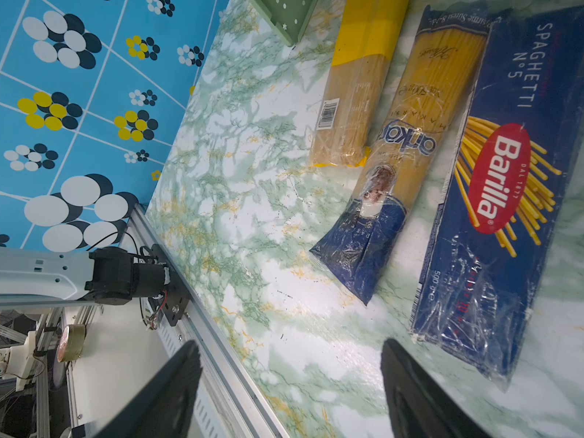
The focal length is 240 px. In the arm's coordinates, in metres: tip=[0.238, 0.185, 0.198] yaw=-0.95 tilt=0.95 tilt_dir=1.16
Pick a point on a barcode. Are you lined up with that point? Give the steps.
Barcode: at (329, 108)
Spot straight below the gripper: (398, 316)
Error right in the image ~ -0.045 m
Error up in the image ~ 0.229 m
Image right, in the arm's axes = (cos(yaw), sin(yaw)) = (cos(-0.95), sin(-0.95)) = (0.582, -0.813)
Image up, in the arm's axes = (-sin(yaw), cos(yaw)) = (0.813, 0.582)
Move = error right * image right + error up * image up = -0.045 * (0.582, -0.813) + 0.229 * (0.813, 0.582) = (0.160, 0.170) m
New position = tip + move = (0.238, 0.185) + (0.160, 0.170) = (0.398, 0.355) m
Distance to move = sqrt(0.160**2 + 0.170**2) = 0.233 m
Lined up (within 0.02 m)? 0.233 >= 0.02, so no
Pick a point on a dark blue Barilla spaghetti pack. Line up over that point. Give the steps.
Dark blue Barilla spaghetti pack: at (545, 50)
Spot straight below the gripper: (398, 316)
Error right in the image ~ 0.141 m
Error up in the image ~ 0.188 m
Image right, in the arm's axes = (cos(yaw), sin(yaw)) = (cos(-0.95), sin(-0.95)) = (0.582, -0.813)
Image up, in the arm's axes = (-sin(yaw), cos(yaw)) = (0.813, 0.582)
Move = error right * image right + error up * image up = 0.141 * (0.582, -0.813) + 0.188 * (0.813, 0.582) = (0.235, -0.005) m
New position = tip + move = (0.238, 0.185) + (0.235, -0.005) = (0.473, 0.180) m
Distance to move = sqrt(0.235**2 + (-0.005)**2) = 0.235 m
Lined up already (within 0.02 m)? 0.235 >= 0.02, so no
